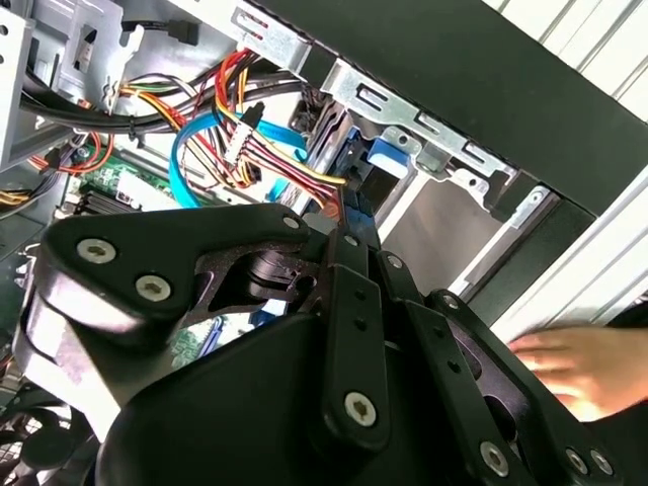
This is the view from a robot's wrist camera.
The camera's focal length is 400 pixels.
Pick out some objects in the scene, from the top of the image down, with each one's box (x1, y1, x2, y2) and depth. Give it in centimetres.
- black cable connector: [167, 20, 199, 47], 27.8 cm
- black cable: [122, 20, 169, 32], 23.1 cm
- black cable: [21, 60, 286, 135], 20.5 cm
- black cable: [175, 75, 303, 112], 23.1 cm
- black cable: [20, 82, 302, 135], 22.9 cm
- black cable connector: [240, 102, 265, 130], 15.1 cm
- black cable connector: [45, 148, 62, 170], 26.9 cm
- green circuit board: [80, 157, 171, 195], 31.7 cm
- black cable connector: [250, 165, 262, 183], 28.6 cm
- green circuit board: [171, 319, 215, 370], 40.4 cm

